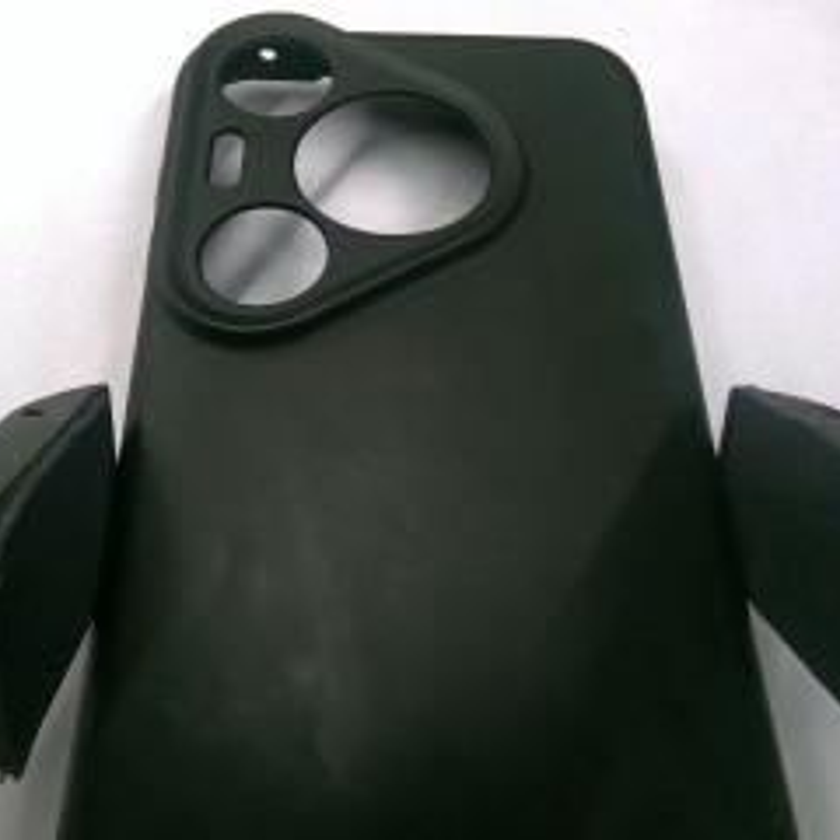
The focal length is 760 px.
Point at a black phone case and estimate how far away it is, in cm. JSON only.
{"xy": [425, 649], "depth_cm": 7.8}
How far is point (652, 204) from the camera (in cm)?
11.1
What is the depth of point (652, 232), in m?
0.11
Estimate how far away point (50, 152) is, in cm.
13.2
